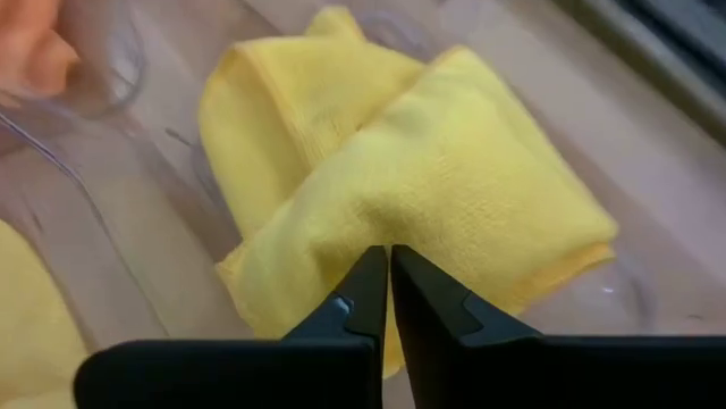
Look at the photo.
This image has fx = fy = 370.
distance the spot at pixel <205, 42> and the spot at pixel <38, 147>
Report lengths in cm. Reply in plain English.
About 12.1cm, straight-line.
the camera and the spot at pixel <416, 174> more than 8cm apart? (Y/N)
Y.
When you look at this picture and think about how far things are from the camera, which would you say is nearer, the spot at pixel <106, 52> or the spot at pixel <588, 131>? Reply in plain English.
The spot at pixel <588, 131> is nearer.
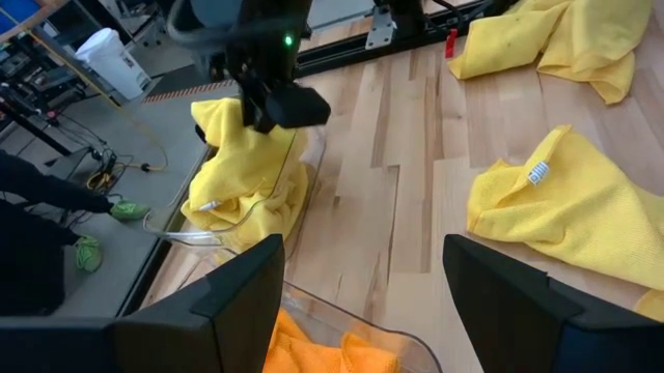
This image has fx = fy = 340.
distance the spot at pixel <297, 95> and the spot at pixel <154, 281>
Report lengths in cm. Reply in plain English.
About 37.2cm, straight-line.
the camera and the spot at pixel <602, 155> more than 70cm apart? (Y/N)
N.
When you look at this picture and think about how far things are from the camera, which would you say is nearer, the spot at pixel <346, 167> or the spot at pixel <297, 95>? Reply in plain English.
The spot at pixel <297, 95> is nearer.
